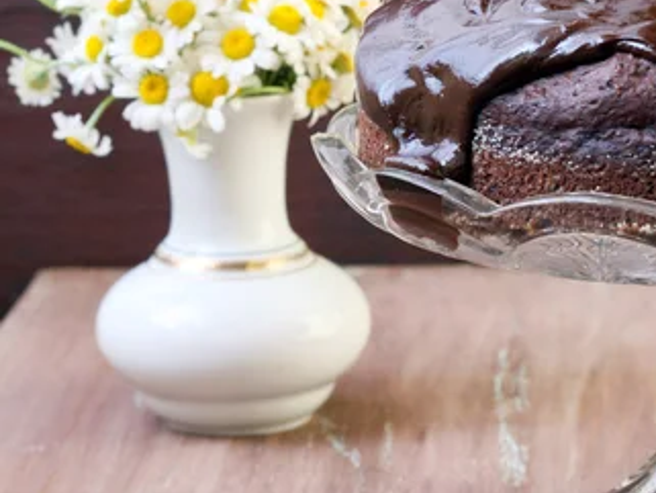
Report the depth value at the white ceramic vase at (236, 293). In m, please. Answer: Roughly 0.966m.
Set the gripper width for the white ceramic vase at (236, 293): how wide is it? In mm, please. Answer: roughly 87mm
